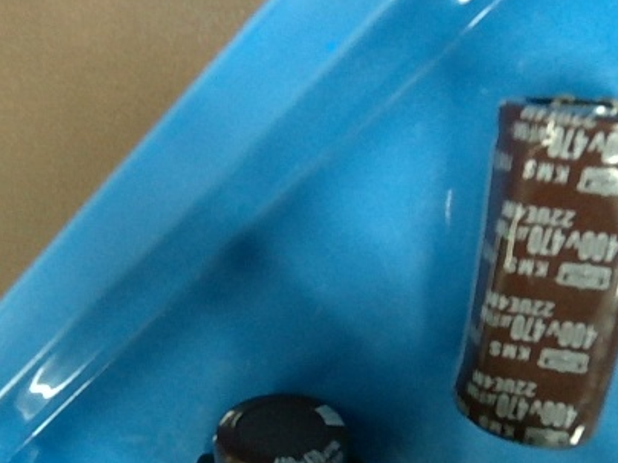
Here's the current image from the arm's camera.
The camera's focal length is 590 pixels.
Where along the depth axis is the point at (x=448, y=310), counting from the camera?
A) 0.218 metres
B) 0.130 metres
B) 0.130 metres
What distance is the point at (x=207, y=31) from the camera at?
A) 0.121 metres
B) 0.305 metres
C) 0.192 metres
A) 0.121 metres
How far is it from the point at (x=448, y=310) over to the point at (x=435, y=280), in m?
0.008 metres
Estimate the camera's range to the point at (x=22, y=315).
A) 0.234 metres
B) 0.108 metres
B) 0.108 metres
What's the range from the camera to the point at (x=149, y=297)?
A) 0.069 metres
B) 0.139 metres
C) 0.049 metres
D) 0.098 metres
B) 0.139 metres
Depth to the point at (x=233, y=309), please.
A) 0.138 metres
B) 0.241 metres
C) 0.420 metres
A) 0.138 metres
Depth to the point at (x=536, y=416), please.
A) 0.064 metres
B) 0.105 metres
B) 0.105 metres
